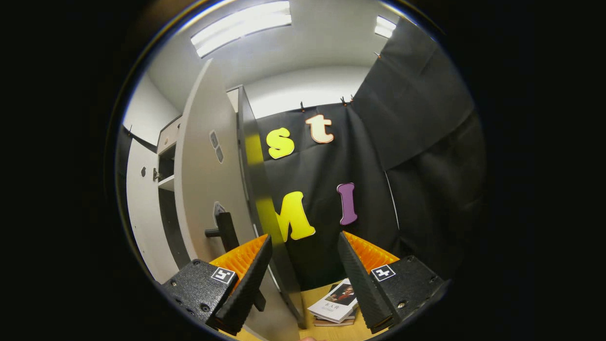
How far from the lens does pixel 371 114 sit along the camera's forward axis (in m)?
0.85

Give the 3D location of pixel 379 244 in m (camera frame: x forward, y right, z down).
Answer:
(0.790, 0.537, 0.565)

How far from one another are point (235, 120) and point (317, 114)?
2.373 ft

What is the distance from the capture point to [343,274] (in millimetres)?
728

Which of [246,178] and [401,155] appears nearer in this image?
[246,178]

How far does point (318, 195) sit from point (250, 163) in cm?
54.7

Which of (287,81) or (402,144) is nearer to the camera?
(402,144)

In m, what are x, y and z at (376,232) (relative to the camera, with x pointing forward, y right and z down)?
(0.810, 0.500, 0.460)

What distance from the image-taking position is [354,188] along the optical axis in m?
0.88

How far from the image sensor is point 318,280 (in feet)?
2.28

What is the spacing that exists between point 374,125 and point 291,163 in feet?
2.06

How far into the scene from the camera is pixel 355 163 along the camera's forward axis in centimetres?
92.9

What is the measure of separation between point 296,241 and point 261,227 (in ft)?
1.83

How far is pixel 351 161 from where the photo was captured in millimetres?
924

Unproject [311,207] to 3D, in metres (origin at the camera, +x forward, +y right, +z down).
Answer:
(0.814, 0.047, 0.233)

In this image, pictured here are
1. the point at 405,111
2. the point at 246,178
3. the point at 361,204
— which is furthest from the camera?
the point at 361,204

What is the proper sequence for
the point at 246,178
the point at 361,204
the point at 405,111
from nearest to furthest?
1. the point at 246,178
2. the point at 405,111
3. the point at 361,204

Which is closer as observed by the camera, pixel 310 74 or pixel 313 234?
pixel 313 234

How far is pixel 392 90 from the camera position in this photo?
577mm

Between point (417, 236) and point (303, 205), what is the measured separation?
2.719ft

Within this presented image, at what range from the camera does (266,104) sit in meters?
0.99

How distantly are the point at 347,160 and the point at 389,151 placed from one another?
29.0 centimetres

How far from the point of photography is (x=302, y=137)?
0.93m
